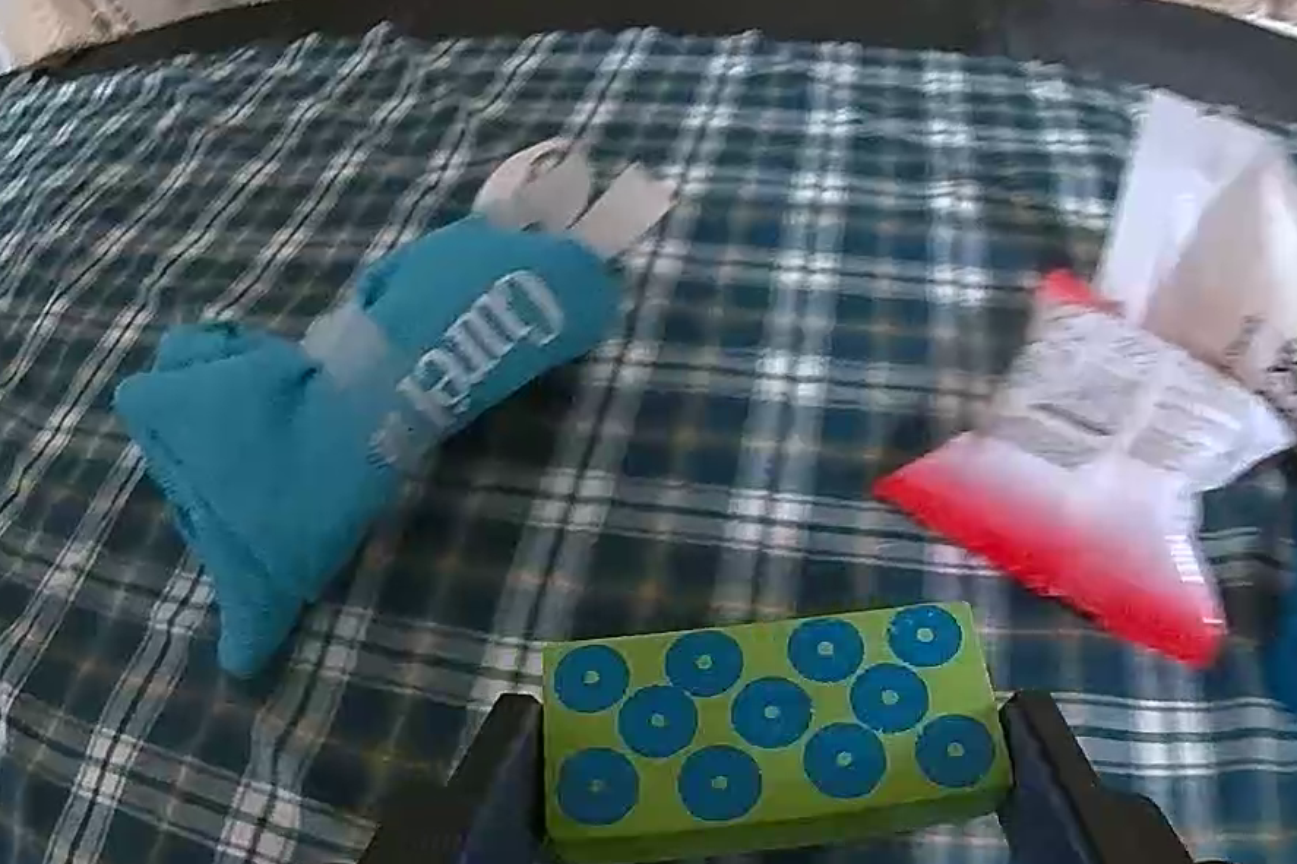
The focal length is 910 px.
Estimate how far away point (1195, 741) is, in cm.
14.3
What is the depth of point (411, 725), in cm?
14.1
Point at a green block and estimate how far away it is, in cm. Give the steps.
Pixel: (746, 737)
Endpoints: (758, 623), (782, 847)
Size in pixels = √((782 - 758)² + (847 - 623)²) = 225 px
Real size ≈ 3.0 cm
Distance = focal length × real size / size in pixels = 910 × 3.0 / 225 = 12.1 cm
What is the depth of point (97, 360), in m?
0.196
